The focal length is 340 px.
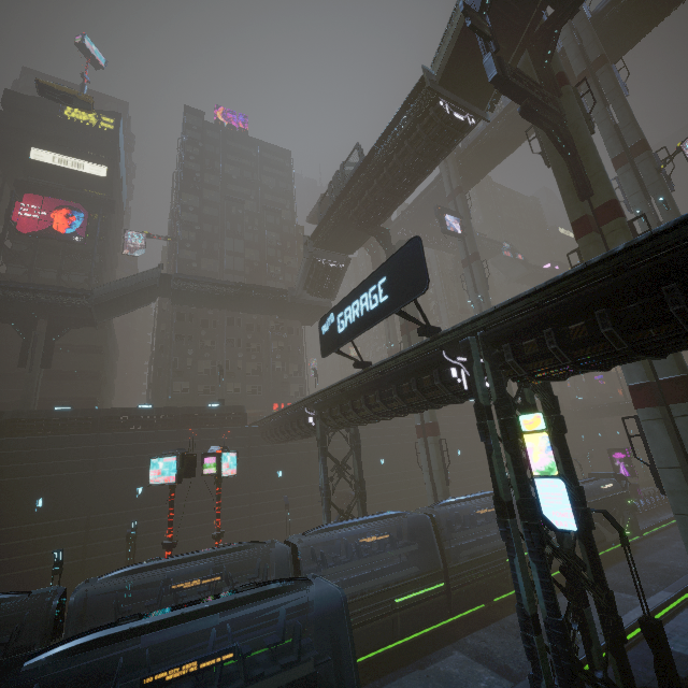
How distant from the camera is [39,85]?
3195cm

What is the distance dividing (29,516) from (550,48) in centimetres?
4520

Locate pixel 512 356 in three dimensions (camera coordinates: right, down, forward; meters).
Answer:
(5.06, 0.37, 10.35)

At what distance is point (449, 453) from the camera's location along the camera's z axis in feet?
145

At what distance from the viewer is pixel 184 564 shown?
27625mm

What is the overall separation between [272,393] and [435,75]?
121 ft

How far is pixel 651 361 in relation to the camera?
15719 millimetres

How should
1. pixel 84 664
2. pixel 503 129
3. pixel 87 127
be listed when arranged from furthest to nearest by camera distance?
pixel 87 127, pixel 503 129, pixel 84 664

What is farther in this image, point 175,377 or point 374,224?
point 175,377

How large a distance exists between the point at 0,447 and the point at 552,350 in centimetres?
3452

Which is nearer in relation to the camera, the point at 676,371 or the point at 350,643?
the point at 350,643

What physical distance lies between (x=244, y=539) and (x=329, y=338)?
23.7 m

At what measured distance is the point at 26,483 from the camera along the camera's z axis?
80.7 feet

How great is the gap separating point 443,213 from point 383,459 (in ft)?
92.7

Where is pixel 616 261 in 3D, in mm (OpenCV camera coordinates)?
(6375, -1924, 8047)

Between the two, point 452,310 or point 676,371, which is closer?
point 676,371

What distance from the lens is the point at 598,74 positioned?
28047mm

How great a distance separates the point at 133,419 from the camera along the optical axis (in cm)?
2928

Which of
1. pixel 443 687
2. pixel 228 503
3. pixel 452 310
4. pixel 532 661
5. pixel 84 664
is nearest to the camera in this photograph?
pixel 532 661

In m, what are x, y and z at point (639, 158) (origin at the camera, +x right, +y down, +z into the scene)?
(21.65, -13.60, 25.23)

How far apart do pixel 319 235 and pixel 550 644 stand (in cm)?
3275

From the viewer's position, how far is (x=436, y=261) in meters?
71.0

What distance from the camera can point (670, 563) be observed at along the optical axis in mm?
24297
